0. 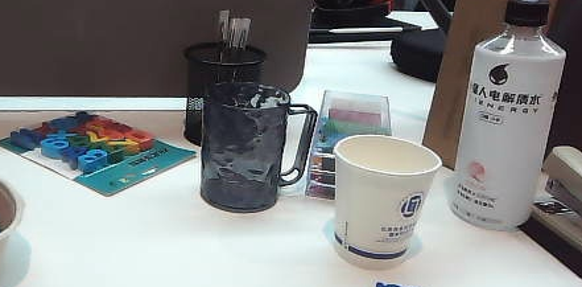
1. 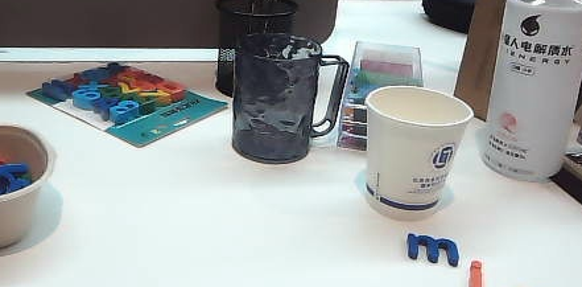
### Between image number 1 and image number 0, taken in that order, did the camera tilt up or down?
Up.

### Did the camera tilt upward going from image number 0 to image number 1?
No.

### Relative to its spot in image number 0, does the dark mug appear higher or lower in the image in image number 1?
Higher.

